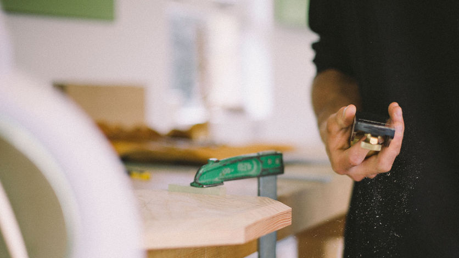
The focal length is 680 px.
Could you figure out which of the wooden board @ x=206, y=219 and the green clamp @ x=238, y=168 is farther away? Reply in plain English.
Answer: From the camera's viewpoint, the farther of the wooden board @ x=206, y=219 and the green clamp @ x=238, y=168 is the green clamp.
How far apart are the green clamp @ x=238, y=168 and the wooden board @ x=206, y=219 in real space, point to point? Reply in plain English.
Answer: A string stretched from the green clamp @ x=238, y=168 to the wooden board @ x=206, y=219 would measure 25.7 cm.
